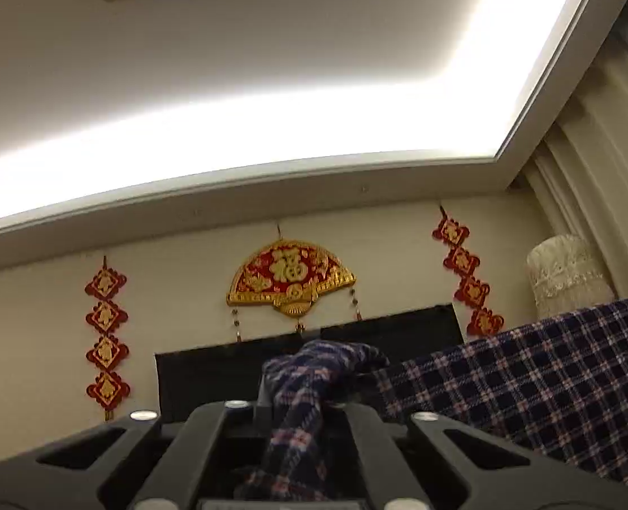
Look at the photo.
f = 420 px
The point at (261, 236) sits 93 inches from the camera.
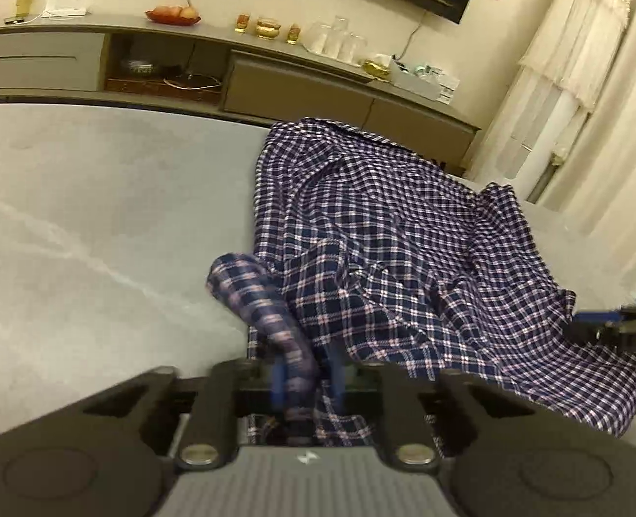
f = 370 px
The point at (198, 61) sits 51 inches from the camera.
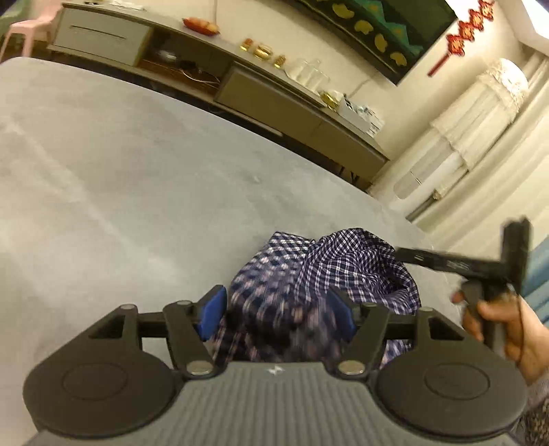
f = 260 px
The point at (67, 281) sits 5 inches from the camera.
